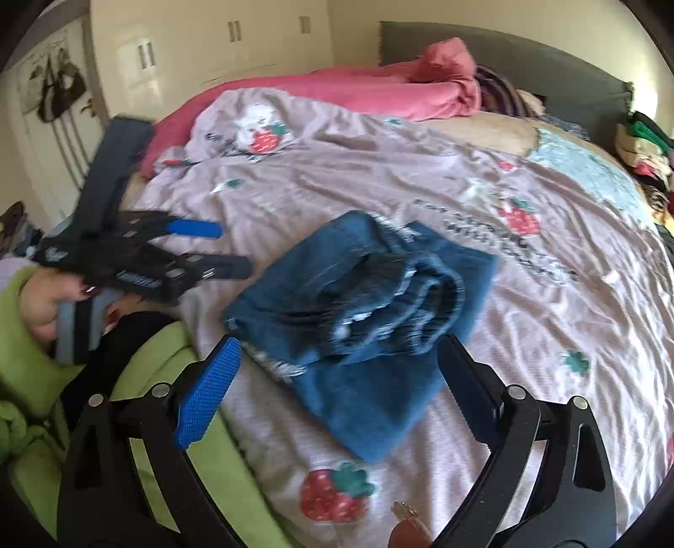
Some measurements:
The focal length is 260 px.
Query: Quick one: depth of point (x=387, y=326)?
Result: Approximately 173 millimetres.
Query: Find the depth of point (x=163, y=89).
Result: Approximately 1297 millimetres.
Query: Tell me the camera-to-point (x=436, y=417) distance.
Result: Approximately 161 millimetres.
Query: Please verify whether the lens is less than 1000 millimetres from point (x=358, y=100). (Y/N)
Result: Y.
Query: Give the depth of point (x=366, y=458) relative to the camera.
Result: Approximately 141 millimetres.
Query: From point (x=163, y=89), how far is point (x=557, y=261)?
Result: Approximately 2376 millimetres.
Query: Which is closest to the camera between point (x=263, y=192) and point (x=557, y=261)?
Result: Point (x=557, y=261).
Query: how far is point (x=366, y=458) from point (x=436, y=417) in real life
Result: Approximately 61 millimetres.
